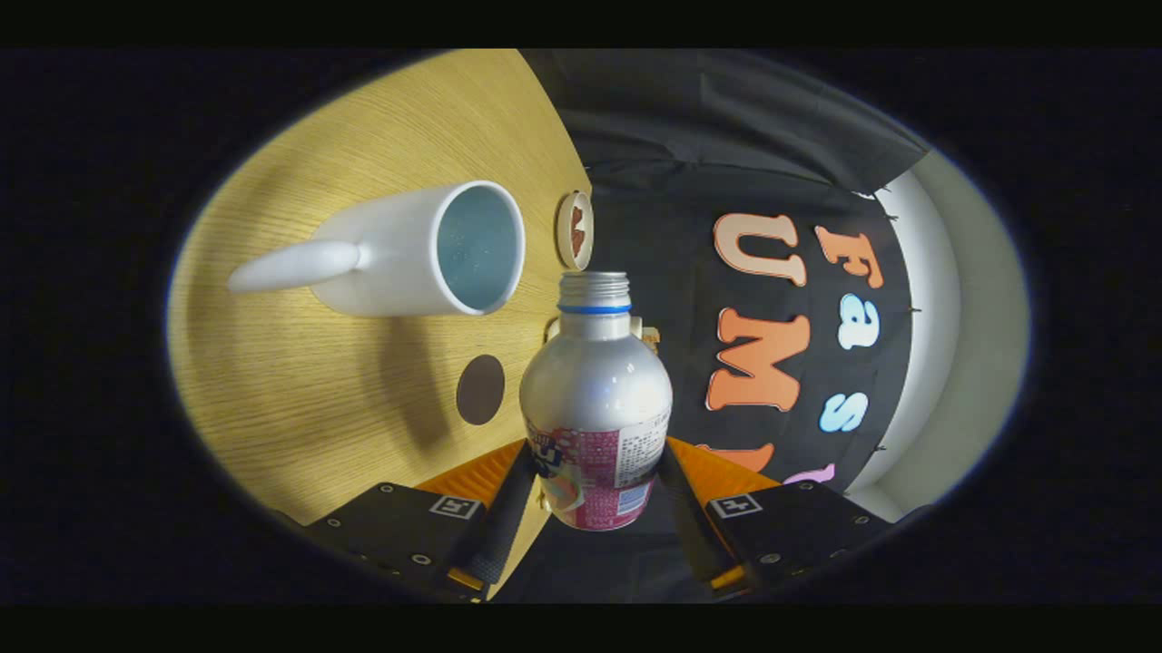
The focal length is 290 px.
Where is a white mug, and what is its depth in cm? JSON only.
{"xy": [418, 248], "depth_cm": 9.2}
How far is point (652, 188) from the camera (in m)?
0.85
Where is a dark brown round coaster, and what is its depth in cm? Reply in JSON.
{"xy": [480, 389], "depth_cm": 32.2}
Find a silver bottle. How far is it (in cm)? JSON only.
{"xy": [594, 389], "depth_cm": 10.4}
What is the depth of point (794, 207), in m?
0.73
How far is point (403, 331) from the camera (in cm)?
19.3
